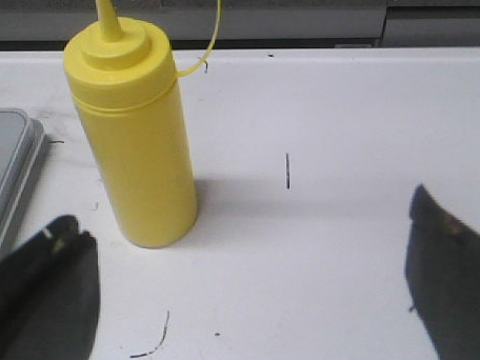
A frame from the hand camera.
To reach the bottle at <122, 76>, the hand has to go left.
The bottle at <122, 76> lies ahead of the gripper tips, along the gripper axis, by 16.8 cm.
